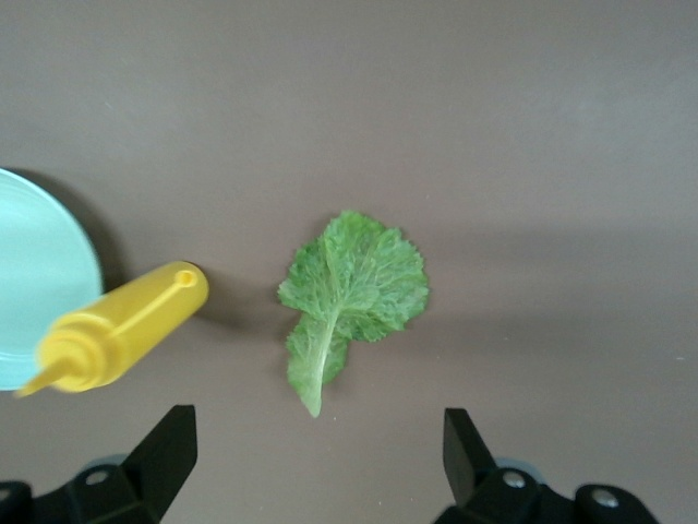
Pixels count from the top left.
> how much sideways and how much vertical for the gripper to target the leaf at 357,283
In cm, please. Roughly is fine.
right: 2, up: 2
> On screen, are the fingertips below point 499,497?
no
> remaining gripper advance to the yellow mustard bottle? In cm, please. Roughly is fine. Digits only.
7
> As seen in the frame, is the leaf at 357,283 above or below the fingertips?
above
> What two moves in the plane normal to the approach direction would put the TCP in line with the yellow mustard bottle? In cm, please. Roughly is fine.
left: 13, up: 1
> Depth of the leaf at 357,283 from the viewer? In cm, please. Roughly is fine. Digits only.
35
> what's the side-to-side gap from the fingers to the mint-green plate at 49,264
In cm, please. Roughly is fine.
left: 25
